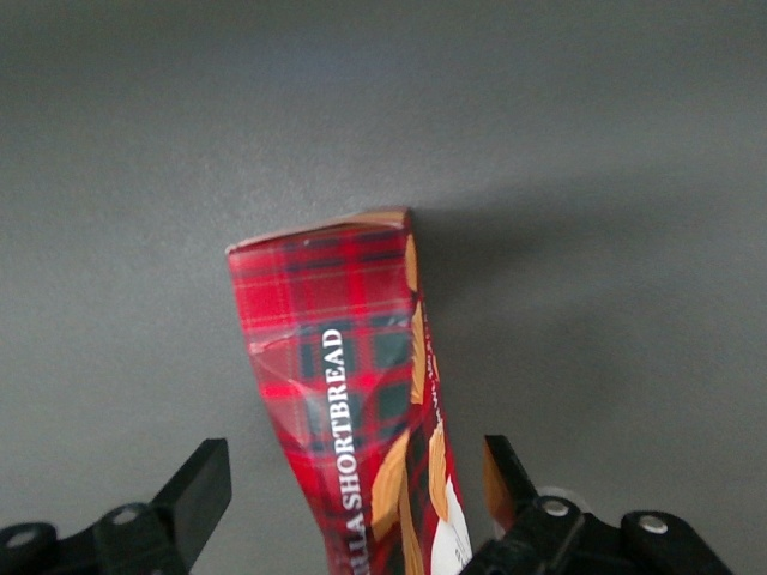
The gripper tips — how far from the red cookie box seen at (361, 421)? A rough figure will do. around 0.06 metres
